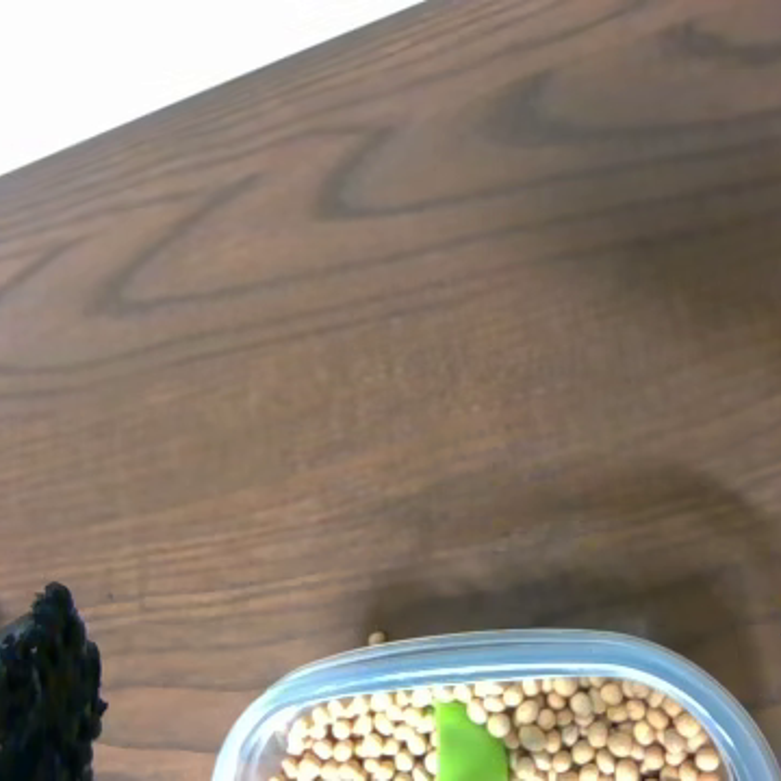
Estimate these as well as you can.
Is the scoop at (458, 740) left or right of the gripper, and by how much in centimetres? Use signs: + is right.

+1.3

